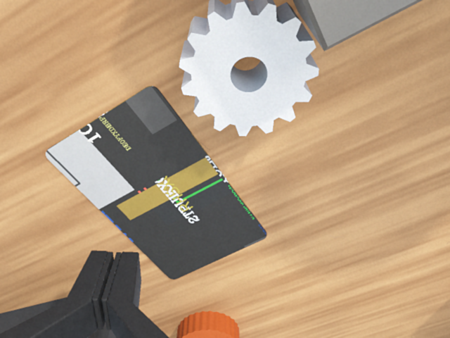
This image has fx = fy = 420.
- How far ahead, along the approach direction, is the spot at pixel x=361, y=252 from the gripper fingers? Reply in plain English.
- 4.3 cm ahead.
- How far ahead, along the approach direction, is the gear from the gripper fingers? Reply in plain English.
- 2.6 cm ahead.
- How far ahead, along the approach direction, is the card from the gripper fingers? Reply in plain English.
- 4.0 cm ahead.
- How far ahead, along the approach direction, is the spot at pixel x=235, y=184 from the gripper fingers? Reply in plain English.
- 4.1 cm ahead.
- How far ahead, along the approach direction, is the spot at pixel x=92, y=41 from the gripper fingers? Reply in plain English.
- 4.0 cm ahead.
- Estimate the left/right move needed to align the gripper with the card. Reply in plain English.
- 0.9 cm right, roughly.
